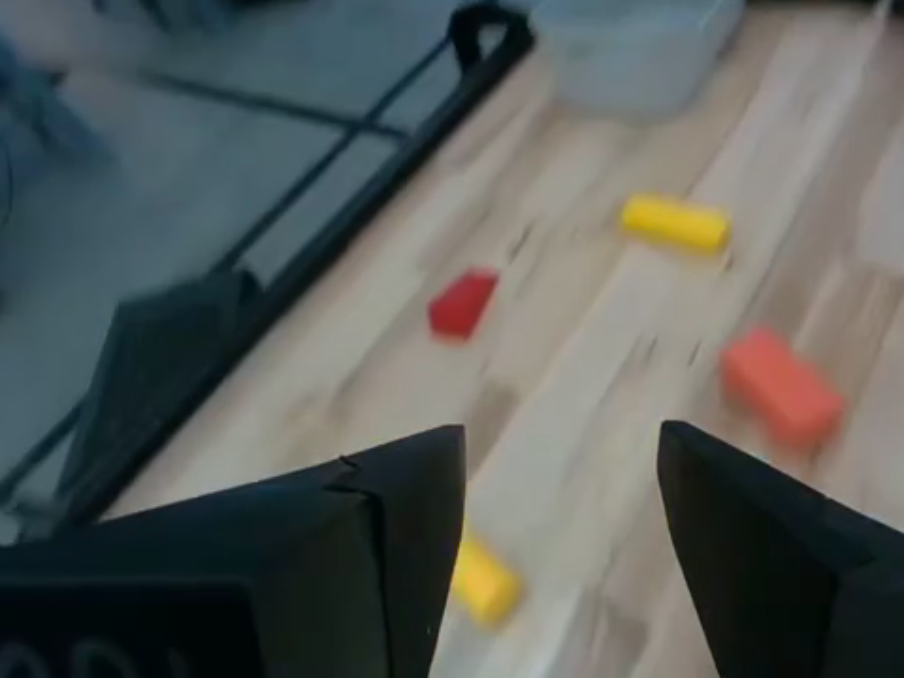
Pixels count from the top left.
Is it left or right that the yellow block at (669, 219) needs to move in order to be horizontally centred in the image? left
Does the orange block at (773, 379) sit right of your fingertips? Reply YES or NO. YES
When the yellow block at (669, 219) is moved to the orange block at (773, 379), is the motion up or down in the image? down
